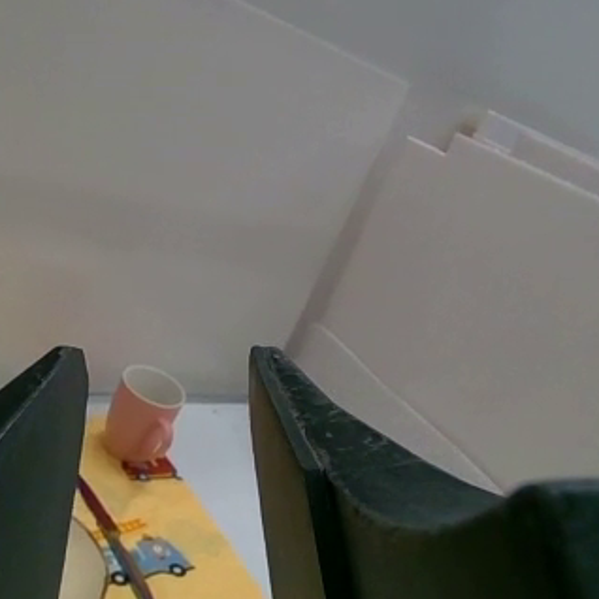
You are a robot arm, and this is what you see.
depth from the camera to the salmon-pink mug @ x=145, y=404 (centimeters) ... 87.3
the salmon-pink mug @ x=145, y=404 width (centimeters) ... 8.2
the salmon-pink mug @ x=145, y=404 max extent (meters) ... 0.116
